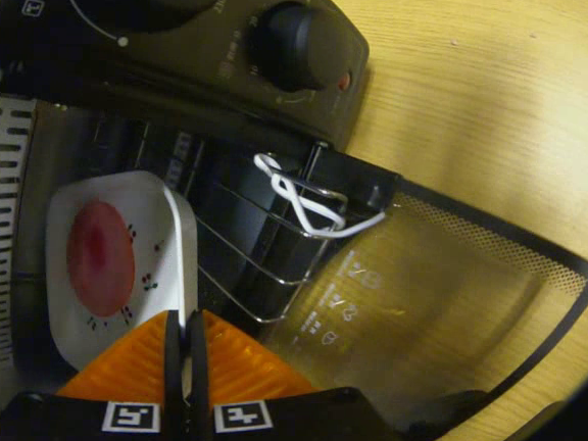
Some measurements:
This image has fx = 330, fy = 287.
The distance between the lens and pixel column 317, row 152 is 16.6 cm.
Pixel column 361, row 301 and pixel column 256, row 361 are 10.4 cm apart.
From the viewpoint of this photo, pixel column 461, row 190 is 16.2 cm away.
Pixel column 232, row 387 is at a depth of 9.0 cm.
